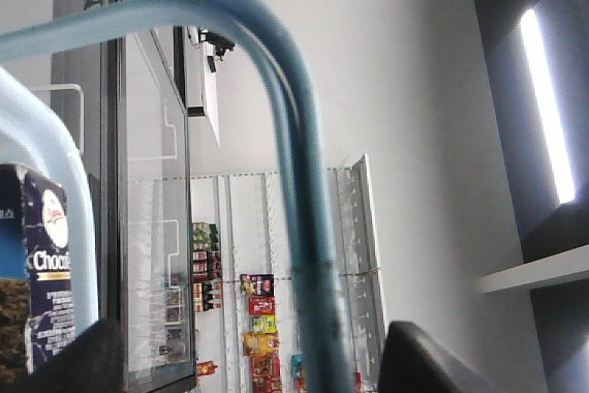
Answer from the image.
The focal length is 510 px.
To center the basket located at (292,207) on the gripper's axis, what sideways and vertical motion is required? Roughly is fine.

1 cm right / 4 cm up

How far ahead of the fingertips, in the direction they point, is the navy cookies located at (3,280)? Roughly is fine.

6 cm

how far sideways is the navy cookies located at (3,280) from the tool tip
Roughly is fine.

9 cm left

